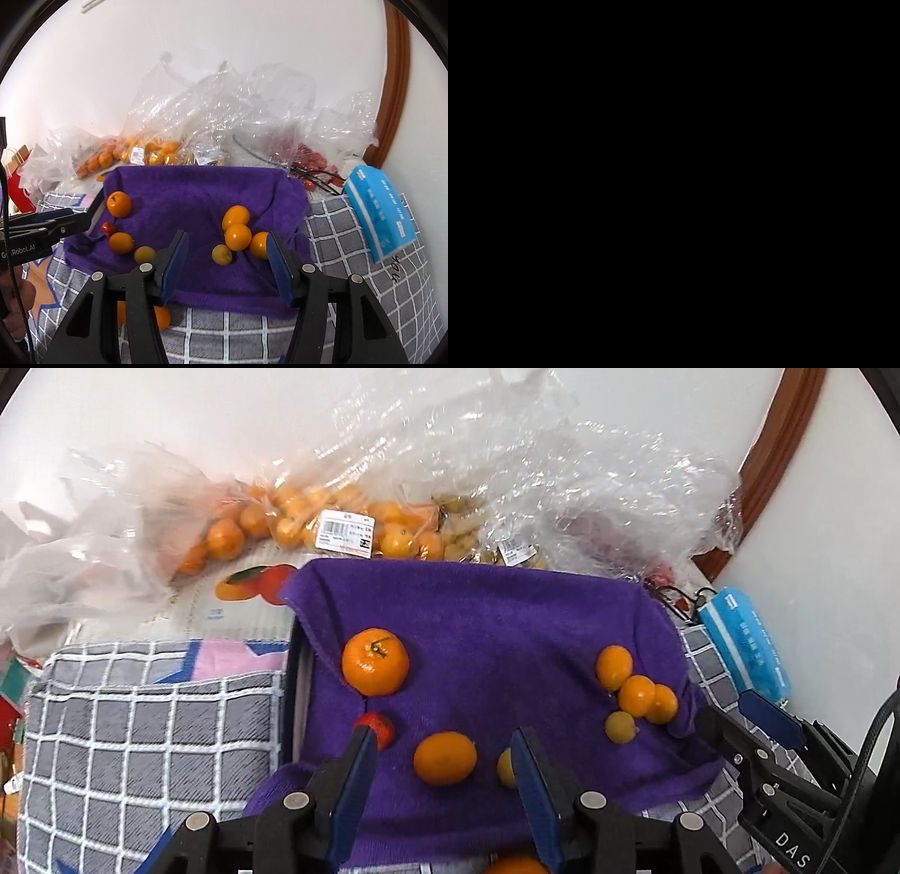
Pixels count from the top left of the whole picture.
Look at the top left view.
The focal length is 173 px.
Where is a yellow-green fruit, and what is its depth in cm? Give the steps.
Location: (222, 253)
Edge pixels: (211, 254), (232, 254)
Size in the image = 232 - 211 = 21 px
True size ≈ 2.4 cm
Depth = focal length * true size / size in the image = 173 * 2.4 / 21 = 19.8 cm
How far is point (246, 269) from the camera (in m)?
0.190
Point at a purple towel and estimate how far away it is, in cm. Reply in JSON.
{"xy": [196, 193], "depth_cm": 28.2}
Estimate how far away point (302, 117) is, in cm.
21.5
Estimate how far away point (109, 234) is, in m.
0.212
